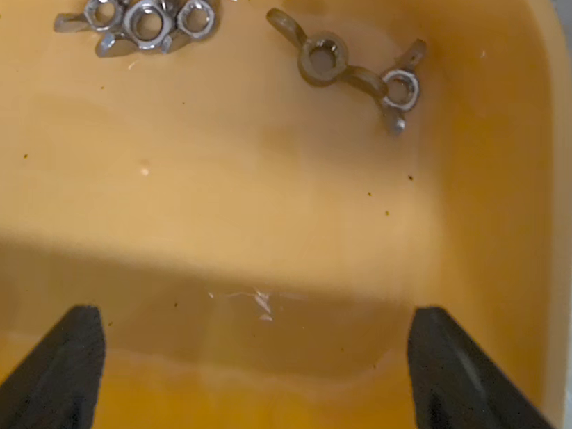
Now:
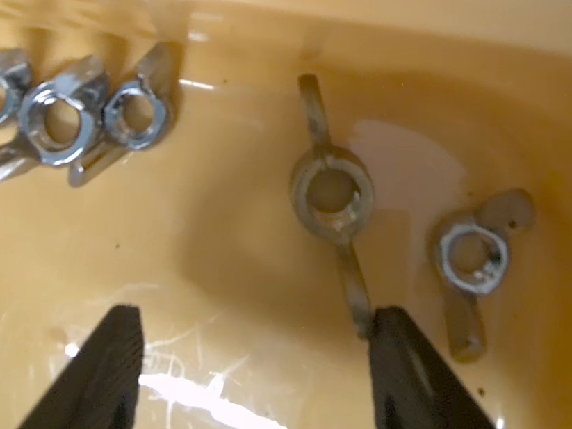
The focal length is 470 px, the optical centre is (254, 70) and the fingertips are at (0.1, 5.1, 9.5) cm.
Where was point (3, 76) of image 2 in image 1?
out of view
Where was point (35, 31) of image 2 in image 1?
out of view
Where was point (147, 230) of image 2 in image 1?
[204, 92]
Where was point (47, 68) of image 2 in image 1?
out of view
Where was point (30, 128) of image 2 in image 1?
[130, 27]
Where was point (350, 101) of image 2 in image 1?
[325, 7]
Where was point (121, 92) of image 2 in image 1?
[187, 5]
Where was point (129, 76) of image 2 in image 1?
out of view
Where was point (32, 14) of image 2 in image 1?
out of view
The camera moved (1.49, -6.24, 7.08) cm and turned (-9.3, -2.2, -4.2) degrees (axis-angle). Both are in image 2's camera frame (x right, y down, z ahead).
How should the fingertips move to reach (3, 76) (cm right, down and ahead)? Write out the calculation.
In image 1: out of view, so can't triangulate
Depth by eye ≈ 11.5 cm
Right of the camera = (x − centre x) × depth / focal length = (3 − 254) × 11.5 / 470 = -6.1 cm
Down from the camera = (y − centre y) × depth / focal length = (76 − 70) × 11.5 / 470 = 0.1 cm
Offset = (right, down, depth) − fingertips = (-6.1, 0.1, 11.5) − (0.1, 5.1, 9.5) = (-6.2, -5.0, 2.0) cm
Between the fingers? no
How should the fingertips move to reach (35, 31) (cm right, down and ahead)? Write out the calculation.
In image 1: out of view, so can't triangulate
Depth by eye ≈ 12.0 cm
Right of the camera = (x − centre x) × depth / focal length = (35 − 254) × 12.0 / 470 = -5.6 cm
Down from the camera = (y − centre y) × depth / focal length = (31 − 70) × 12.0 / 470 = -1.0 cm
Offset = (right, down, depth) − fingertips = (-5.6, -1.0, 12.0) − (0.1, 5.1, 9.5) = (-5.7, -6.1, 2.5) cm
Between the fingers? no
